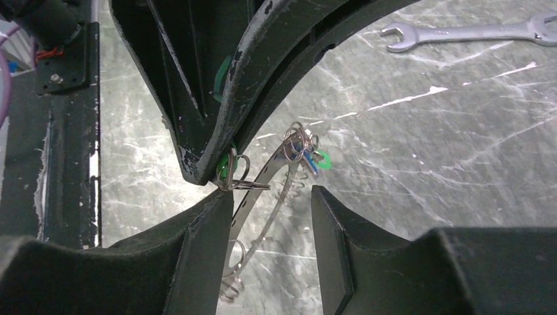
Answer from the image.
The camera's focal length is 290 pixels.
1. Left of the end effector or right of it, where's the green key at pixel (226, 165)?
left
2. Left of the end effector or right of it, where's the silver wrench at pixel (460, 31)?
right
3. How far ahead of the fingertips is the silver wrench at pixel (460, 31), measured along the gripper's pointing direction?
10.8 inches
